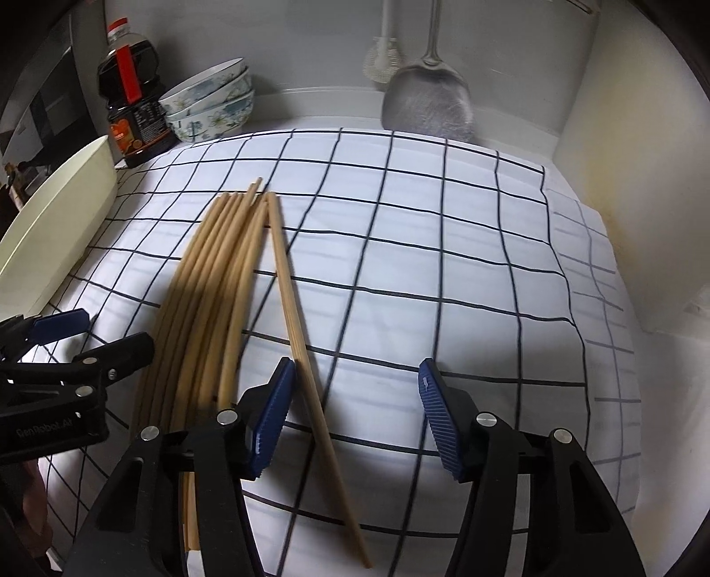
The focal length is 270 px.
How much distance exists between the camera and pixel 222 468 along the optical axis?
54 mm

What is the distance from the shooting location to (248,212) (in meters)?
0.184

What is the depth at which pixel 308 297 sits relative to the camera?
0.483ft

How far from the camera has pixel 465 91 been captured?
192 millimetres

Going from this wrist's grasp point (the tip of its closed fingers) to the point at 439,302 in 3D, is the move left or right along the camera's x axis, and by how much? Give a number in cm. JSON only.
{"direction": "right", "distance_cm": 4.4}

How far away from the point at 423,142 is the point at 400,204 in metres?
0.072

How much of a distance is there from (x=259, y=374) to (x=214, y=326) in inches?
1.51

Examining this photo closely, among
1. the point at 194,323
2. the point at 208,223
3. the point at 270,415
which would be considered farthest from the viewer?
the point at 208,223

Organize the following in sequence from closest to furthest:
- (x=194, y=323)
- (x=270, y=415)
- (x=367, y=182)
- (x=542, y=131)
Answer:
(x=270, y=415) < (x=194, y=323) < (x=367, y=182) < (x=542, y=131)

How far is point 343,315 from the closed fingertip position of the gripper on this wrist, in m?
0.033

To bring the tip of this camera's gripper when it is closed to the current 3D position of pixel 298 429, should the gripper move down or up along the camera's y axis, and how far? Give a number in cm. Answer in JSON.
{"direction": "down", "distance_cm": 2.0}

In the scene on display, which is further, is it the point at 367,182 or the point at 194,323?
the point at 367,182

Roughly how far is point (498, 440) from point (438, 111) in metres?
0.263

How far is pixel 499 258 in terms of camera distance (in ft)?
0.529

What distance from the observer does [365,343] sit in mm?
133

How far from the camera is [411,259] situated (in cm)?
16.0

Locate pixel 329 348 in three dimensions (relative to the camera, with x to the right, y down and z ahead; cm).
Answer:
(-1.3, 2.2, 13.2)

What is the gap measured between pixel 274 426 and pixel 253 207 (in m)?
0.163

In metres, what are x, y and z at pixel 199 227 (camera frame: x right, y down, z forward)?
(-0.118, -0.056, 0.175)

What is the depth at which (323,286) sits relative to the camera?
151mm

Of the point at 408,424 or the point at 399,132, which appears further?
the point at 399,132

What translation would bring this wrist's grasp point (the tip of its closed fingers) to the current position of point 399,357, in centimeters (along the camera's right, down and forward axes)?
(1.9, -1.0, -0.1)

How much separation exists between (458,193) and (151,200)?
0.959ft

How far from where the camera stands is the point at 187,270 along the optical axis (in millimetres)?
152

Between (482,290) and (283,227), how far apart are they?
0.134 metres

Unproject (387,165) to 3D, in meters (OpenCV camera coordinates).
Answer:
(0.025, -0.112, 0.203)

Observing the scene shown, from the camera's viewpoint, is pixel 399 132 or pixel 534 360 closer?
pixel 534 360
